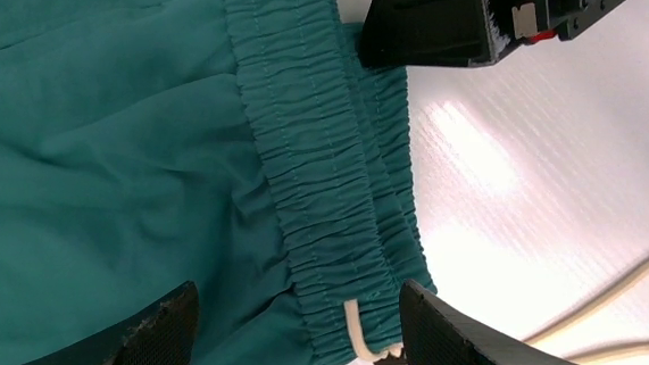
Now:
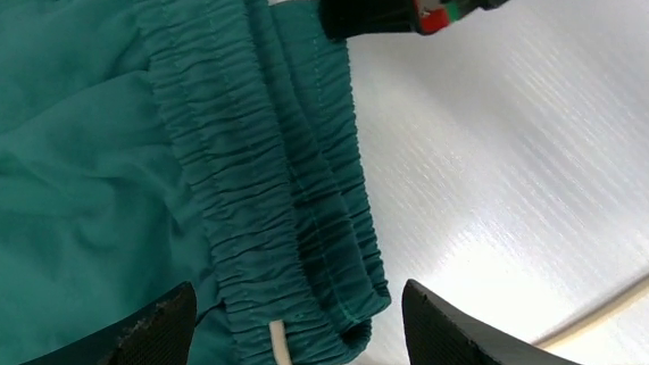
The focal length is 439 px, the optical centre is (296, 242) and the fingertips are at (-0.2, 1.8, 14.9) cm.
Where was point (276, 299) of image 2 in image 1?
[354, 280]
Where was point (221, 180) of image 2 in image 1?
[300, 174]
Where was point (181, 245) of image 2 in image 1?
[245, 236]
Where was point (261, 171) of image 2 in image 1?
[342, 166]
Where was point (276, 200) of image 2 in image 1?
[356, 191]
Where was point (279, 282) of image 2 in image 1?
[358, 264]
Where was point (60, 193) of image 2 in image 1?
[122, 187]
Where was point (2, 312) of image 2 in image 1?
[47, 303]
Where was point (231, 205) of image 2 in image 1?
[309, 196]
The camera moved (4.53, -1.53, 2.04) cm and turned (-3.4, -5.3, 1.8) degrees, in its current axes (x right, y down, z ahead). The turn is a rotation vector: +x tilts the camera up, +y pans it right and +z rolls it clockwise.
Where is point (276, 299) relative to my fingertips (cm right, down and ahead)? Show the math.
Match in image 1: (354, 280)
Lens distortion: small
Corrected for the turn = (354, 280) rotated by (3.4, 5.3, -1.8) degrees = (396, 252)
Disparity in x = 396 - 276 = 120 px
Pixels from centre = 396 - 296 = 100 px
Depth = (focal length * move right - pixels from centre * move ahead) / disparity = (439 * 4.53 - 100 * 2.04) / 120 = (1988.67 - 204) / 120 = 1784.67 / 120 = 14.9 cm
Right of the camera = (x - centre x) * depth / focal length = (276 - 296) * 14.9 / 439 = -0.7 cm
Down from the camera = (y - centre y) * depth / focal length = (299 - 242) * 14.9 / 439 = 1.9 cm
Offset = (right, down, depth) - fingertips = (-0.7, 1.9, 14.9) - (-0.2, 1.8, 14.9) = (-0.5, 0.1, 0.0) cm
Between the fingers? yes
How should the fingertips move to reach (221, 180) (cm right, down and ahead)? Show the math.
Match in image 1: (300, 174)
Lens distortion: small
Corrected for the turn = (300, 174) rotated by (3.4, 5.3, -1.8) degrees = (338, 146)
Disparity in x = 338 - 221 = 117 px
Pixels from centre = 338 - 296 = 42 px
Depth = (focal length * move right - pixels from centre * move ahead) / disparity = (439 * 4.53 - 42 * 2.04) / 117 = (1988.67 - 85.68) / 117 = 1902.99 / 117 = 16.3 cm
Right of the camera = (x - centre x) * depth / focal length = (221 - 296) * 16.3 / 439 = -2.8 cm
Down from the camera = (y - centre y) * depth / focal length = (180 - 242) * 16.3 / 439 = -2.3 cm
Offset = (right, down, depth) - fingertips = (-2.8, -2.3, 16.3) - (-0.2, 1.8, 14.9) = (-2.6, -4.1, 1.4) cm
Between the fingers? no
